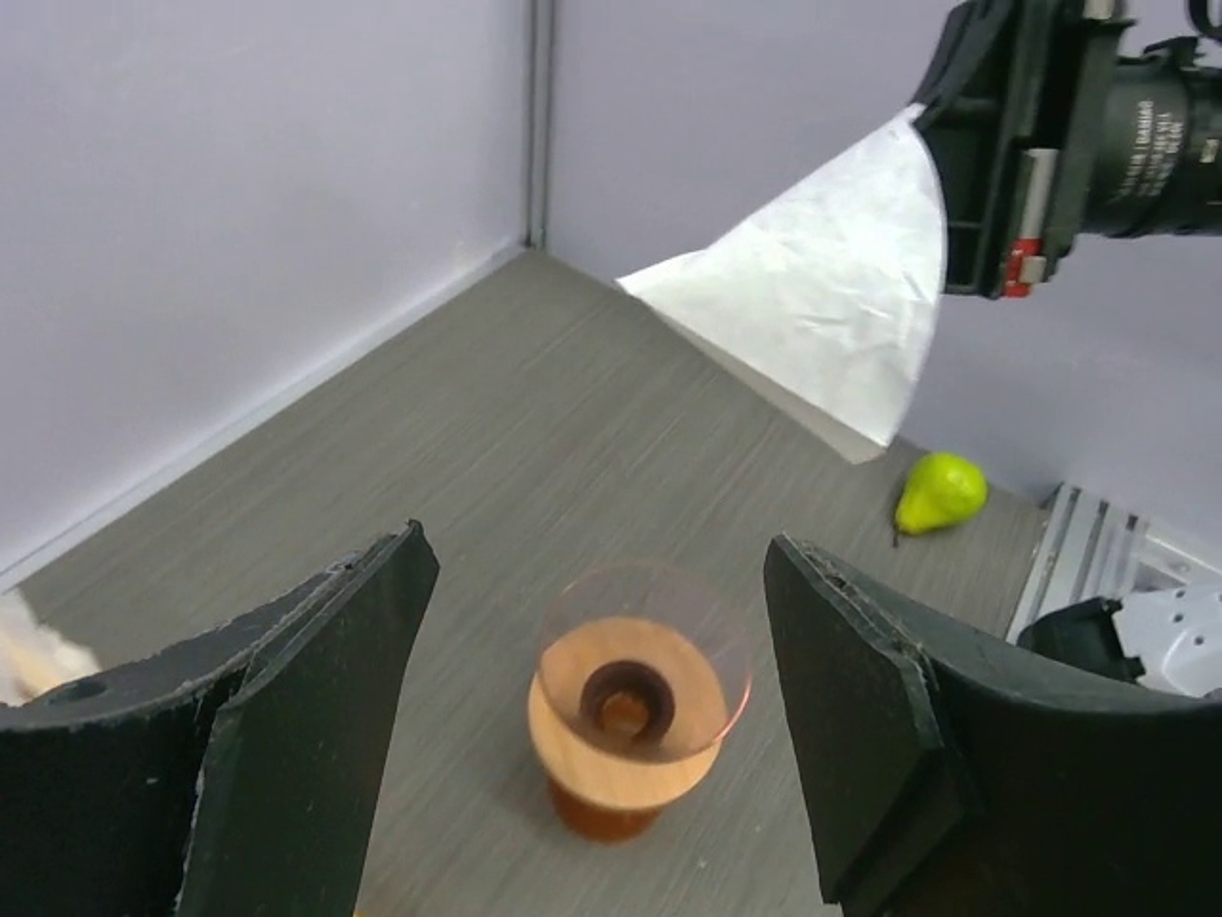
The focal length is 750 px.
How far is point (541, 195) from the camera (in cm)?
98.8
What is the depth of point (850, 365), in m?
0.24
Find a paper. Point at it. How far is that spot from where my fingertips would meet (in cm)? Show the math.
Where the fingertips would meet: pixel (595, 554), depth ≈ 14.9 cm
Paper: pixel (812, 300), depth ≈ 24.1 cm
Ahead = object depth - fingertip depth = 24.1 - 14.9 = 9.2 cm
Right of the fingertips ≈ 6.8 cm
Down from the fingertips ≈ -7.0 cm
Total distance = √(ahead² + right² + down²) = √(9.2² + 6.8² + (-7.0)²) = 13.4 cm
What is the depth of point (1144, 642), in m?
0.49
